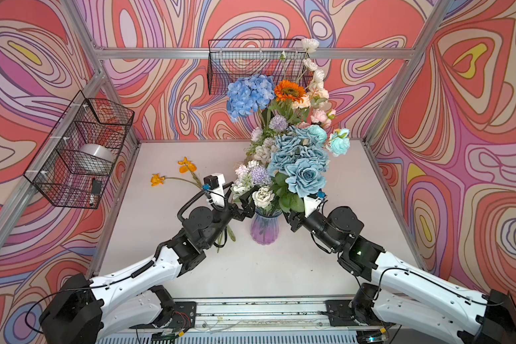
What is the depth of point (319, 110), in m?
0.821
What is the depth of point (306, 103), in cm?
82.8
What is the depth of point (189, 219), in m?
0.561
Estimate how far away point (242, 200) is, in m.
0.635
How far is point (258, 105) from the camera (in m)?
0.741
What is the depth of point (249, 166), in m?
0.734
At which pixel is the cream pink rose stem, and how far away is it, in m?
(320, 97), 0.850 m
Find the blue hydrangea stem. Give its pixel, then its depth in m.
(244, 97), 0.726 m
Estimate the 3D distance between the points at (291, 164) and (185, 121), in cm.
75.8
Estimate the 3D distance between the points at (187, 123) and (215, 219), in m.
0.694
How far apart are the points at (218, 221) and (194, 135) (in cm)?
70.8
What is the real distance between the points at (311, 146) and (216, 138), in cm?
72.3
